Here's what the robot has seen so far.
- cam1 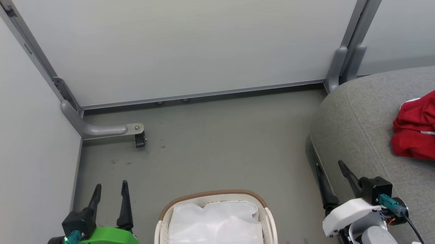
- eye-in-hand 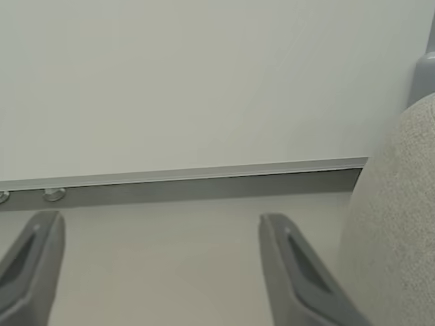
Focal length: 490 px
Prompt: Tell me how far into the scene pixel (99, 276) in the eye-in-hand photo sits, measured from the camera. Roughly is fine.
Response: 0.68 metres

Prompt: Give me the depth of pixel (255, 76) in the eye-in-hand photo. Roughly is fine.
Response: 0.66 metres

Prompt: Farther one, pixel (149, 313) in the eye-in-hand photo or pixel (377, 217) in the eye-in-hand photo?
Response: pixel (149, 313) in the eye-in-hand photo

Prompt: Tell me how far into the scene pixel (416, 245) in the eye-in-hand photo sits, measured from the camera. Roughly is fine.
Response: 0.34 metres

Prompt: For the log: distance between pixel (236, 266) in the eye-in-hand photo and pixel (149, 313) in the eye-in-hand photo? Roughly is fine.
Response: 0.14 metres

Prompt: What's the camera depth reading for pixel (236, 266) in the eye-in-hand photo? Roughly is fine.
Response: 0.69 metres

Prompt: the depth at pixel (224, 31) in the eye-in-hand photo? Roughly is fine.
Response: 0.62 metres

